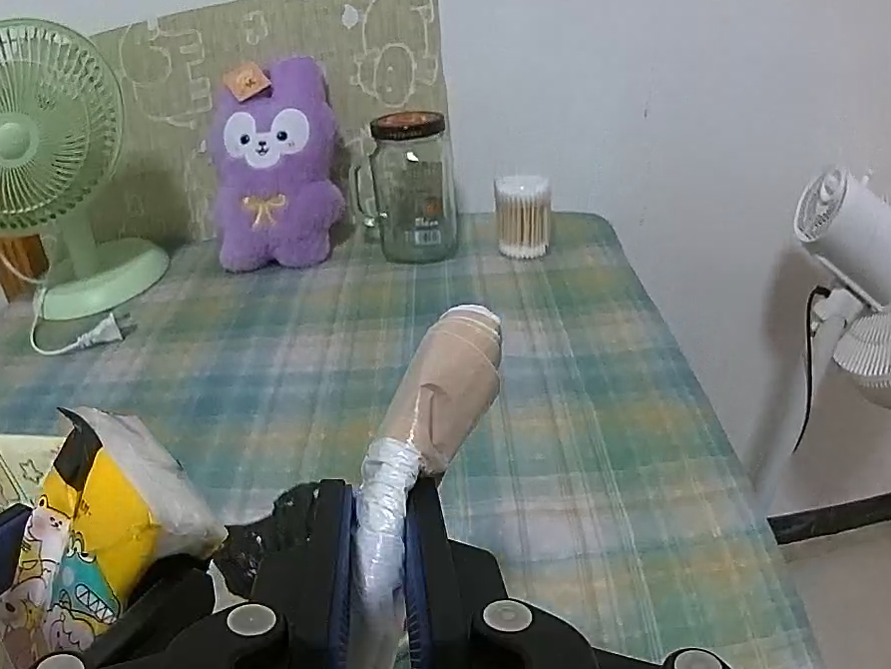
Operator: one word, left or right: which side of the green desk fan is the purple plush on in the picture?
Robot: right
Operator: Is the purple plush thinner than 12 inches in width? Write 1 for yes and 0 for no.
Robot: 1
